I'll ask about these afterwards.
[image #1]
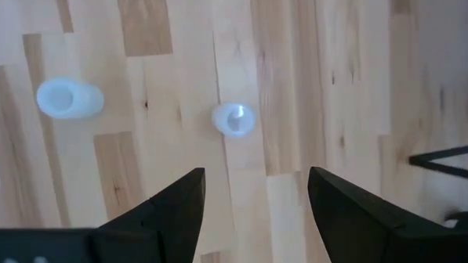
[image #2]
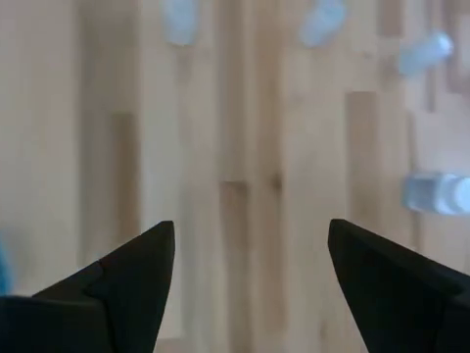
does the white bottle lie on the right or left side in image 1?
left
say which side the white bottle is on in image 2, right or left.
right
